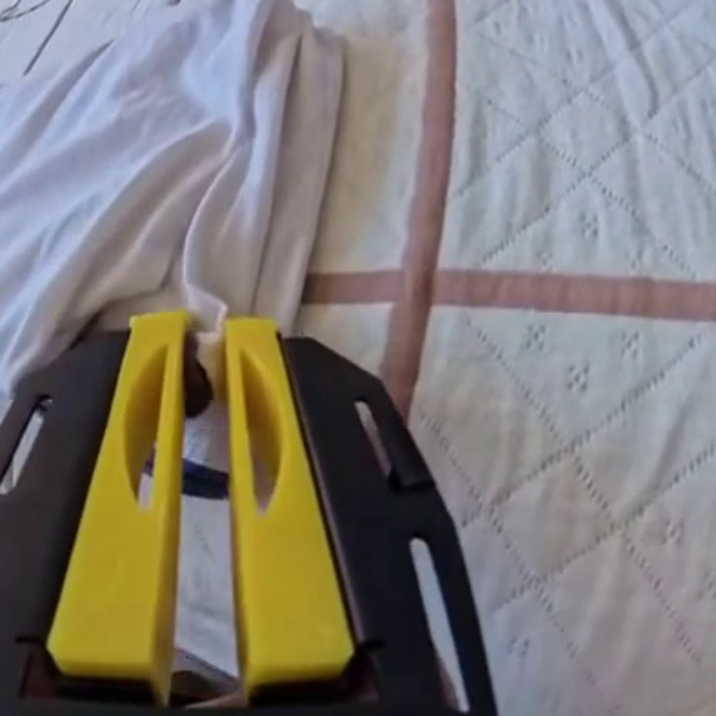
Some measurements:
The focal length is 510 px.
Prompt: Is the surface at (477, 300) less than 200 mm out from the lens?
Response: Yes.

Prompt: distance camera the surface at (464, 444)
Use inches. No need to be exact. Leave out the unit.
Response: 6

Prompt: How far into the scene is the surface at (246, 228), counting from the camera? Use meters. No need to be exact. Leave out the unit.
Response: 0.17

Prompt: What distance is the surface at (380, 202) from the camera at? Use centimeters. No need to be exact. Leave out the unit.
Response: 18

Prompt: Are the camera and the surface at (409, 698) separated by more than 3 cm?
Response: Yes.

